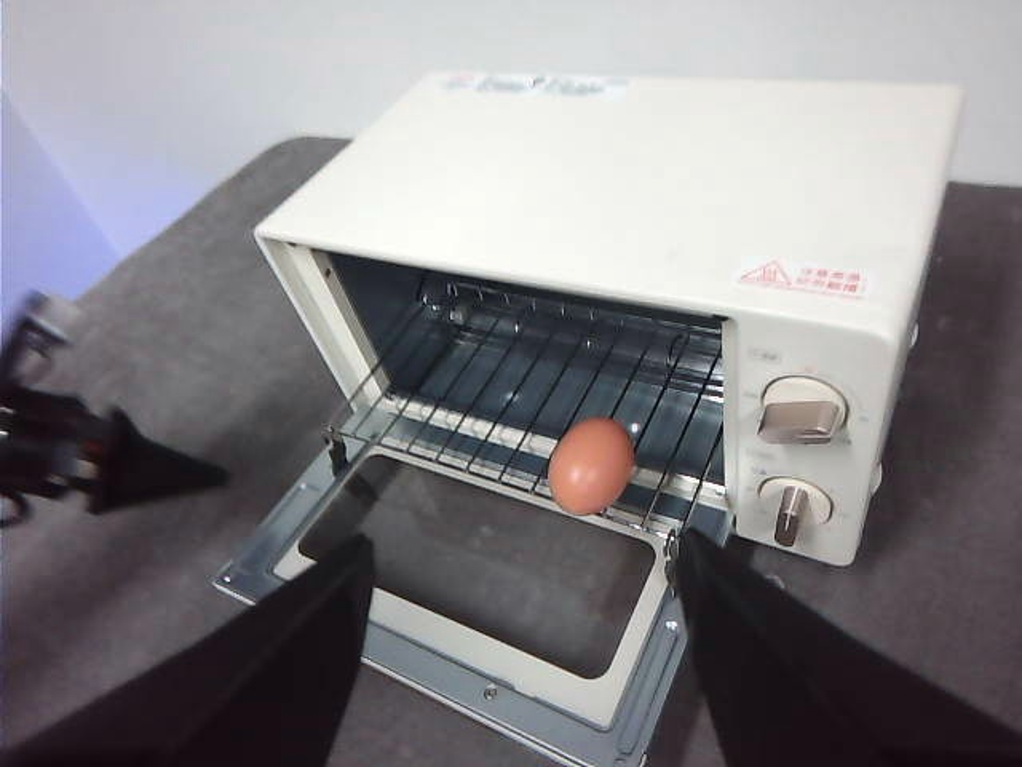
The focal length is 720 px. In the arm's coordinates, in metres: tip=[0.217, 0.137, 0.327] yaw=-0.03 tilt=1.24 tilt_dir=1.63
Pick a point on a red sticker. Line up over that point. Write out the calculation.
Red sticker: pixel (799, 280)
Spot straight below the gripper: below the image
Error right in the image ~ 0.098 m
Error up in the image ~ 0.191 m
Image right, in the arm's axes = (cos(yaw), sin(yaw)) = (cos(-0.03), sin(-0.03)) = (1.000, -0.030)
Image up, in the arm's axes = (-sin(yaw), cos(yaw)) = (0.030, 1.000)
Move = error right * image right + error up * image up = 0.098 * (1.000, -0.030) + 0.191 * (0.030, 1.000) = (0.104, 0.188) m
Goal = tip + move = (0.217, 0.137) + (0.104, 0.188) = (0.321, 0.325) m
Length of the move = sqrt(0.104**2 + 0.188**2) = 0.215 m
Lined up already (within 0.02 m)? 0.215 >= 0.02, so no
